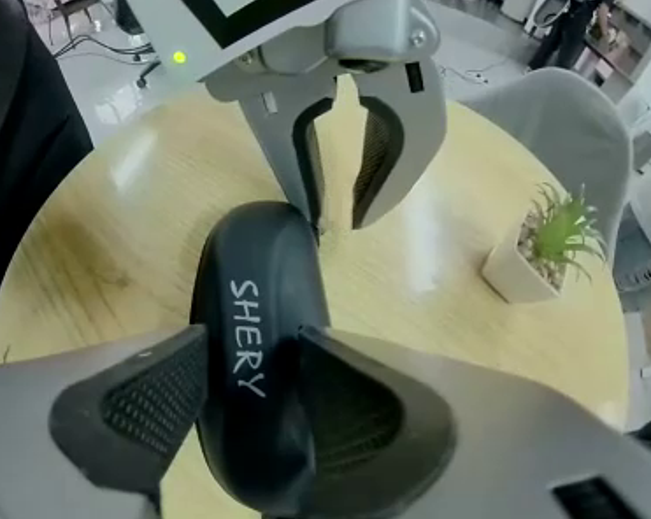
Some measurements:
The vector from the surface at (195, 60) to the surface at (135, 81) has a length of 1.912 metres.
Out of the surface at (223, 418) and the surface at (183, 39), closest to the camera is the surface at (183, 39).
From the surface at (176, 314) to the surface at (416, 221) it is 0.194 metres.
The surface at (323, 258) lies at roughly 0.190 metres from the camera.
